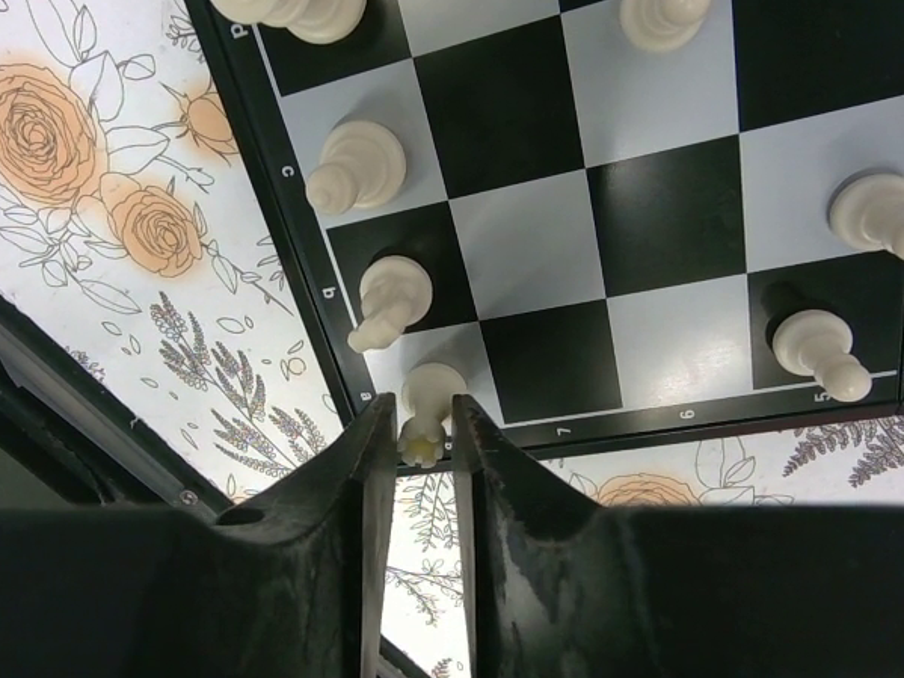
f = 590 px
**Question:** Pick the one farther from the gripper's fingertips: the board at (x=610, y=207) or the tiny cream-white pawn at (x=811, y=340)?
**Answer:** tiny cream-white pawn

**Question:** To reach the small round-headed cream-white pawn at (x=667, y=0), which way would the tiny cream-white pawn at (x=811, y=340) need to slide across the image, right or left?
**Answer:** left

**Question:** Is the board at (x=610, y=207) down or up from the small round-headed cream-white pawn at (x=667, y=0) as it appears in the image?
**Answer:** down

